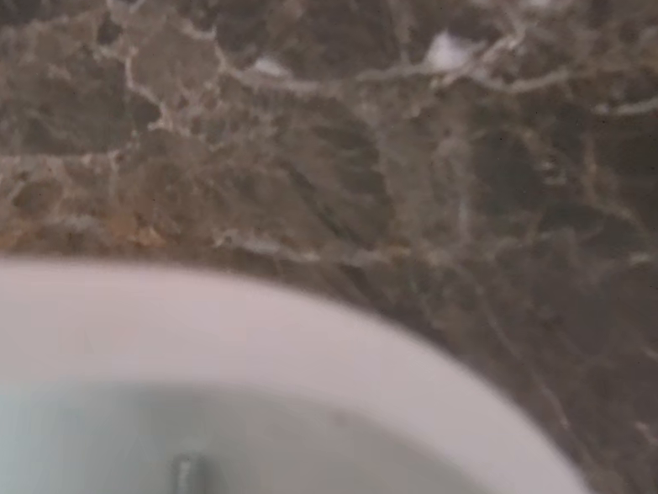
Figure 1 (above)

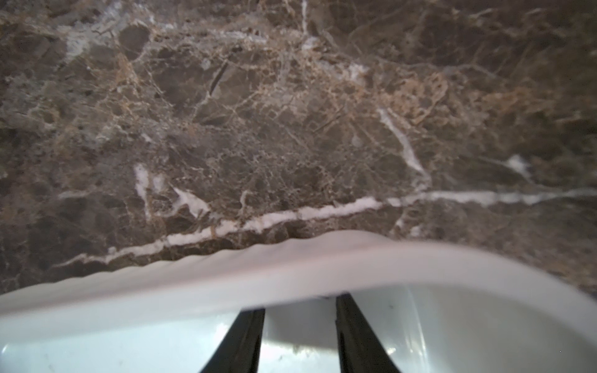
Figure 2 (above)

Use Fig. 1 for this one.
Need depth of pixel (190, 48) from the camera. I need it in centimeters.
9.8 cm.
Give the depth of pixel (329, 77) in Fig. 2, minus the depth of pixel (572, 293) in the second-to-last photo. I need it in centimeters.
-2.1 cm.
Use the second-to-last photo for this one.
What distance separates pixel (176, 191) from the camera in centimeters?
9.8 cm.
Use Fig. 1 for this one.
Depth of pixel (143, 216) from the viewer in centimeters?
9.6 cm.
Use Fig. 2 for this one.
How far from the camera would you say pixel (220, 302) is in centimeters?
10.2 cm.
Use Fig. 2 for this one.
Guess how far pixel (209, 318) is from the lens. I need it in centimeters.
10.4 cm.
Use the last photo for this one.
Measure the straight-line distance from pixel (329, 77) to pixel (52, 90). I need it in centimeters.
14.8 cm.
